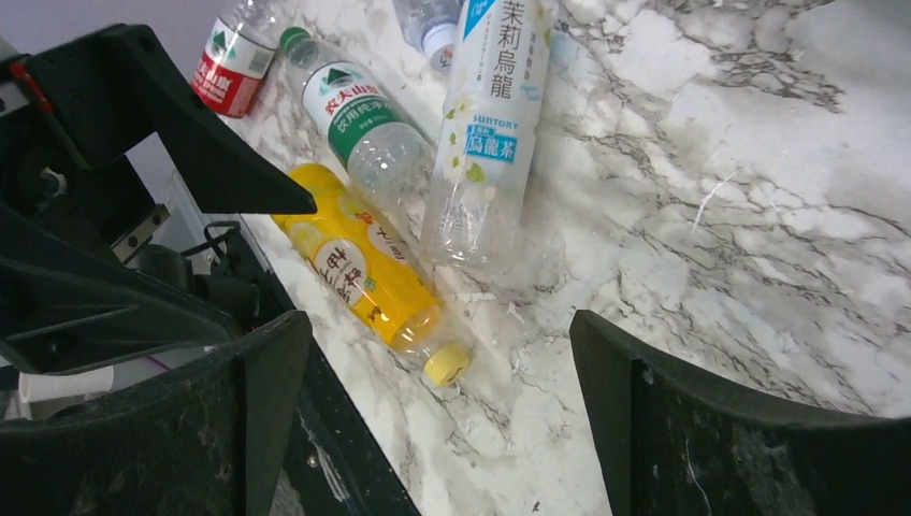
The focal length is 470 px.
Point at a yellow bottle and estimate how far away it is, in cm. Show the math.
Location: (352, 253)
Opposite edges: (345, 300), (404, 247)
Apparent size = sqrt((404 - 345)**2 + (300 - 247)**2) = 79 px
True size ~ 6.2 cm
Depth = focal length * true size / apparent size = 470 * 6.2 / 79 = 36.9 cm
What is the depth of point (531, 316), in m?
0.32
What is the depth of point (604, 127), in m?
0.30
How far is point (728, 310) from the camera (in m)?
0.25
